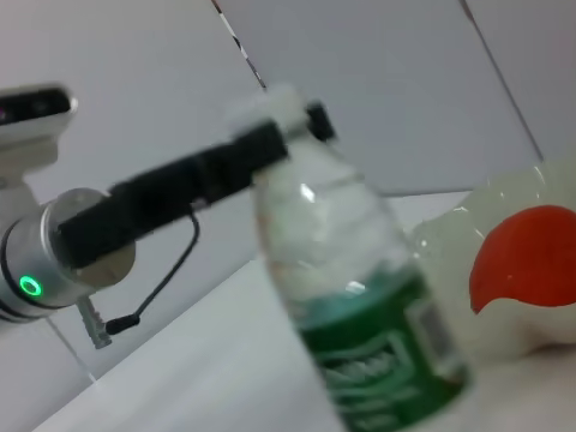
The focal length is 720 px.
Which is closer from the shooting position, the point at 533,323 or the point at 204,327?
the point at 533,323

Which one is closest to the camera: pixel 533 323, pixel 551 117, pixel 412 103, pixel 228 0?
pixel 533 323

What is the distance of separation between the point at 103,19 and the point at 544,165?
1.850 feet

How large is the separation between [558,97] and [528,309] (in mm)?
264

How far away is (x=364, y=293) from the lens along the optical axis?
0.327 meters

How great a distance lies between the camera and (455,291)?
0.549 meters

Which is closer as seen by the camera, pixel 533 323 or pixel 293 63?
pixel 533 323

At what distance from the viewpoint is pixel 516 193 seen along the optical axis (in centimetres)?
58.0

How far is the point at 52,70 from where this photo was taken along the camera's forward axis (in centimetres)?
86.4

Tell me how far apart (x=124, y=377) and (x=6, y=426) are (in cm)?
14.9

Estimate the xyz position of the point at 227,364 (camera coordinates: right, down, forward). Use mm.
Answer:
(-59, 146, 707)

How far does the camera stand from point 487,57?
0.644 meters

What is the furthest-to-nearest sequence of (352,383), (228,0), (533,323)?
(228,0) > (533,323) > (352,383)

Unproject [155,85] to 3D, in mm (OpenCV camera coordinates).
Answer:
(-168, -165, 922)

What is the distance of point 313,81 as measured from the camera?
2.871 ft

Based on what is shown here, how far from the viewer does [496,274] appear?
0.442 metres

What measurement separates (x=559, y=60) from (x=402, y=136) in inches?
9.23

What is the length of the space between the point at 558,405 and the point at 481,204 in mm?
213

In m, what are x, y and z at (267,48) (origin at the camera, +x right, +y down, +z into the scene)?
(-0.026, -0.208, 0.912)

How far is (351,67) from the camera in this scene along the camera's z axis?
80.1 cm

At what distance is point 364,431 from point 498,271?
0.466 ft

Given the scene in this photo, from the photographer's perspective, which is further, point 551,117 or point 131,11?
point 131,11

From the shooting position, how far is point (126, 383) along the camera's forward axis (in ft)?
2.659
